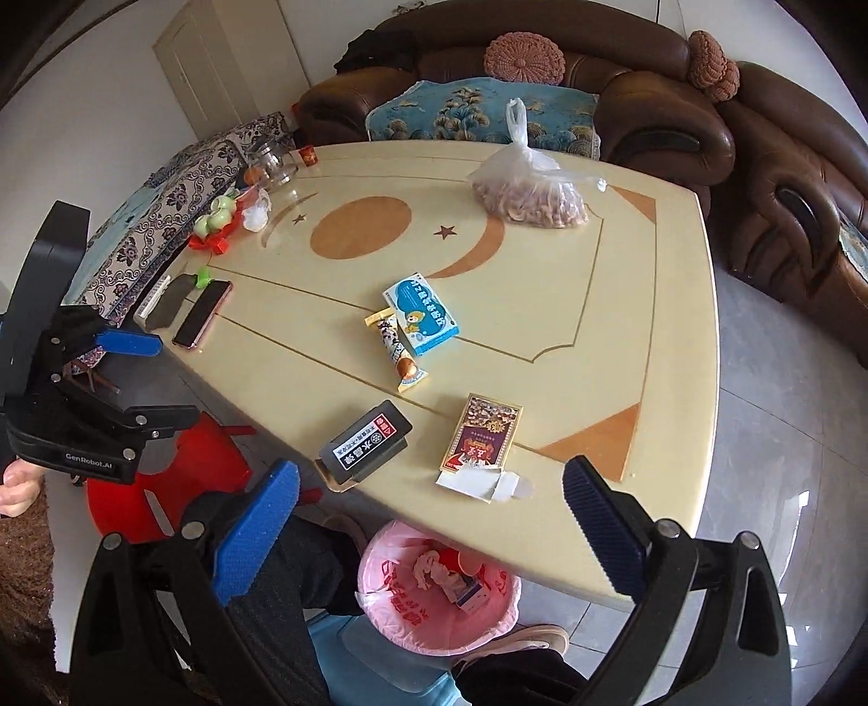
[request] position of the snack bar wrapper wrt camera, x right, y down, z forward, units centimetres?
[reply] -3.5, -1.3, 38.6
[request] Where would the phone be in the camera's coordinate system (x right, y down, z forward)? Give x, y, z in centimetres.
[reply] -44.9, -10.2, 54.2
